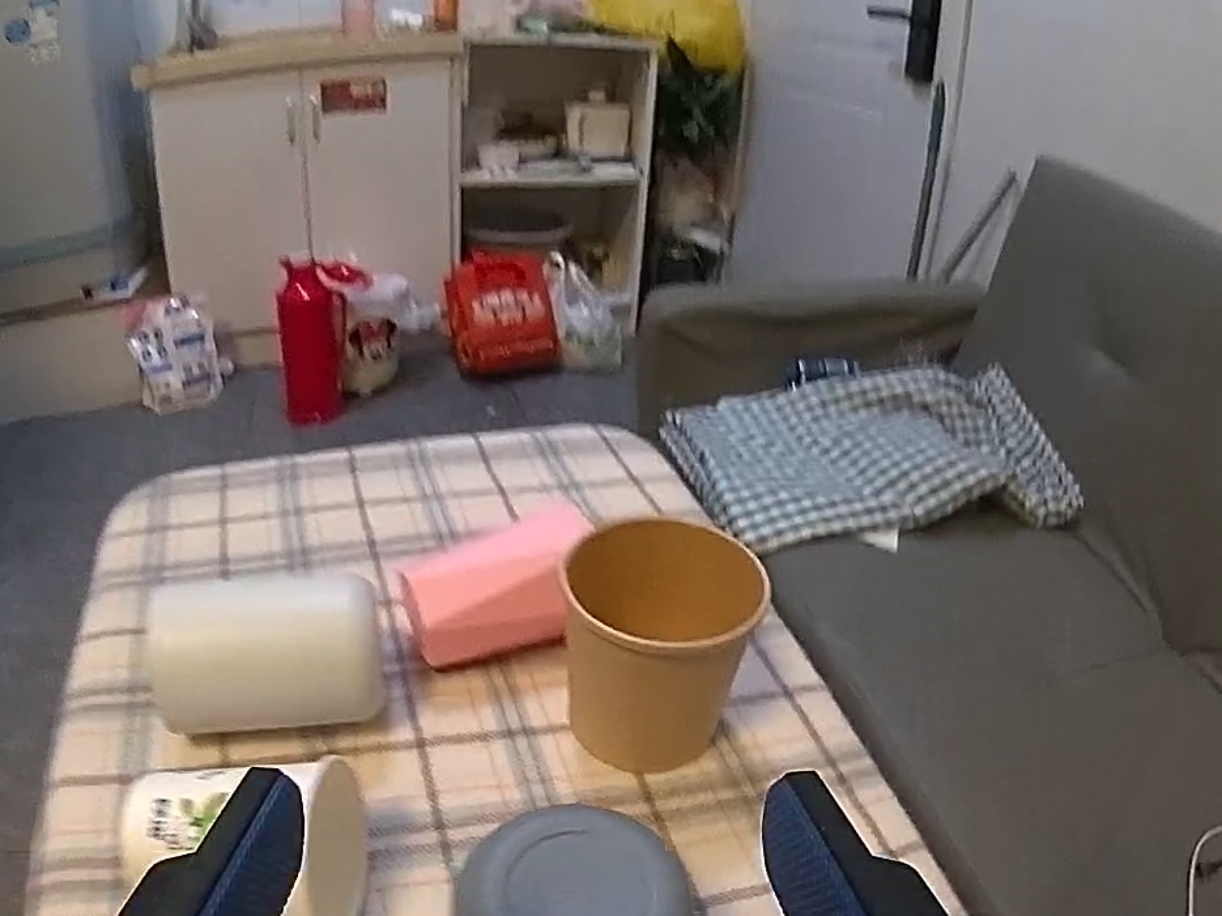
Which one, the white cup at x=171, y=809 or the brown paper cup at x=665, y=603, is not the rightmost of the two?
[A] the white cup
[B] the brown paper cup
[A]
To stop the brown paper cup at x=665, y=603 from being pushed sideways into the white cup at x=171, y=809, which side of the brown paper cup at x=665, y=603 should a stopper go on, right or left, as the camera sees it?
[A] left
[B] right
[A]
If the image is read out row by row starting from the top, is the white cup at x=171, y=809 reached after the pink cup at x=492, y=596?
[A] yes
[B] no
[A]
